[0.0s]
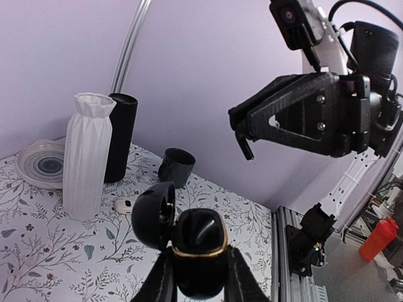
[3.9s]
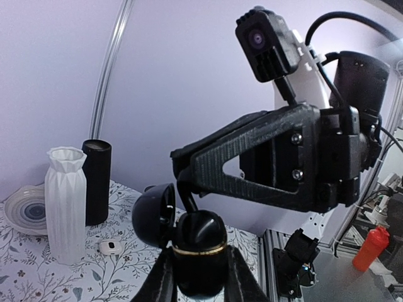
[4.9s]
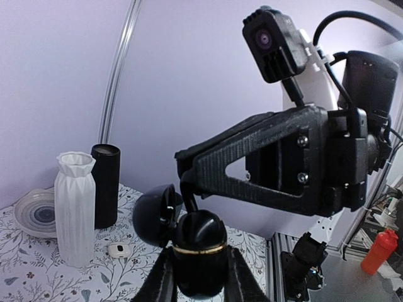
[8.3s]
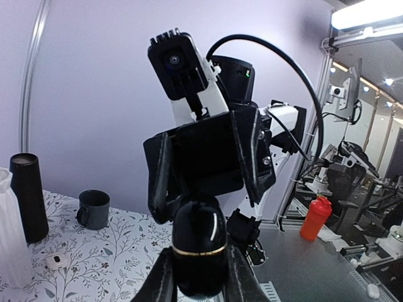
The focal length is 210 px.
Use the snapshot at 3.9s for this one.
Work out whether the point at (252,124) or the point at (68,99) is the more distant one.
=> The point at (68,99)
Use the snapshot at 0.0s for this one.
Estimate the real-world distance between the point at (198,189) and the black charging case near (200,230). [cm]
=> 56.9 centimeters
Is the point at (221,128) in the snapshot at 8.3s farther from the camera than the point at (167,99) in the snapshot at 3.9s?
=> No
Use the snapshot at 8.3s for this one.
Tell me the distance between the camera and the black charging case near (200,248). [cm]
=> 7.1 centimeters
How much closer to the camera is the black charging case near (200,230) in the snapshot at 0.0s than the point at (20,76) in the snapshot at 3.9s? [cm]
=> 30.1 centimeters
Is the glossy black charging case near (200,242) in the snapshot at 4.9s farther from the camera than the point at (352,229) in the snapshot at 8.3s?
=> No
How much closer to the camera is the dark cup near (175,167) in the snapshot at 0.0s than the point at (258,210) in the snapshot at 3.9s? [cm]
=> 14.5 centimeters
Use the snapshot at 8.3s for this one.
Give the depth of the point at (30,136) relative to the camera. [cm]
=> 61.9 centimeters
